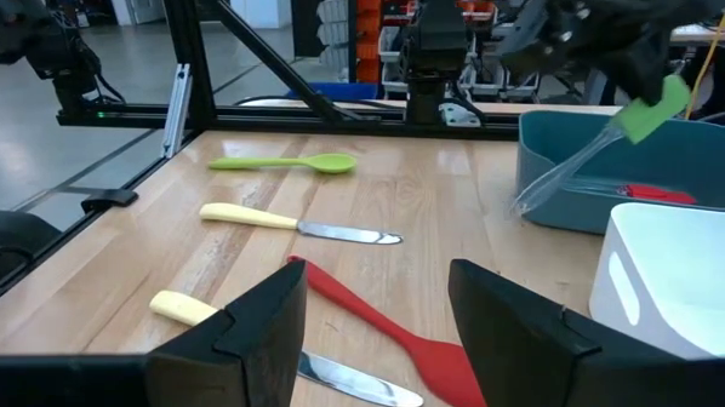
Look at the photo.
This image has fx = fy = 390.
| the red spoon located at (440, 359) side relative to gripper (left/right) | Right. |
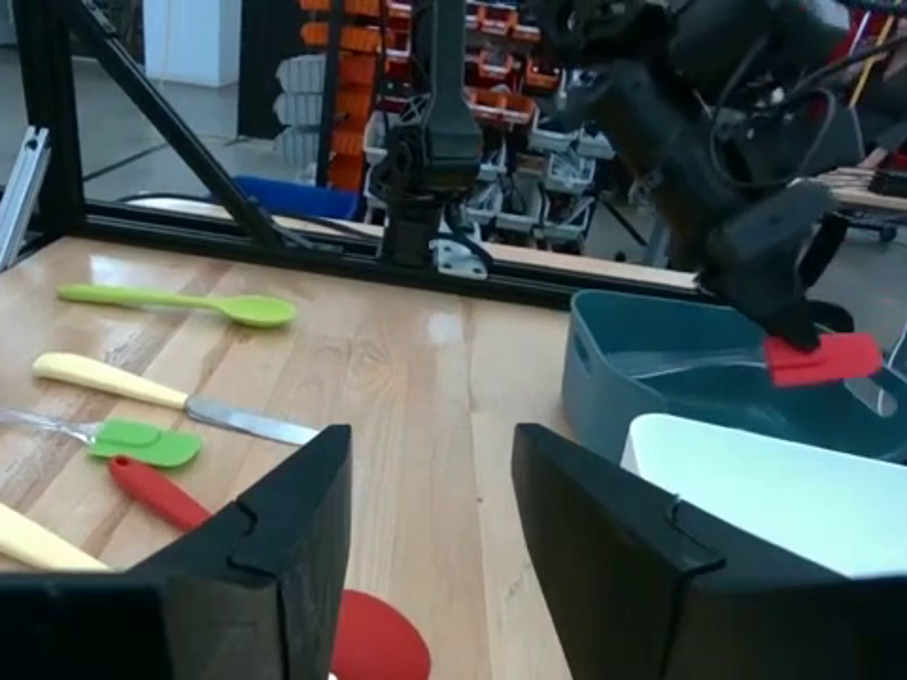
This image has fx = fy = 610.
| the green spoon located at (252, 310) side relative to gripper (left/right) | Left. |
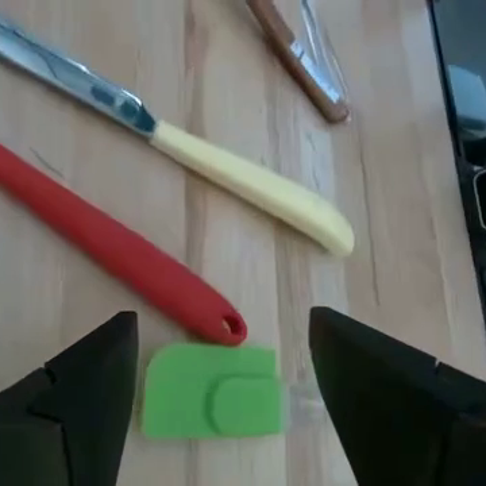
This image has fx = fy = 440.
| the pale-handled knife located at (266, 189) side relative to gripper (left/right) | Right. |
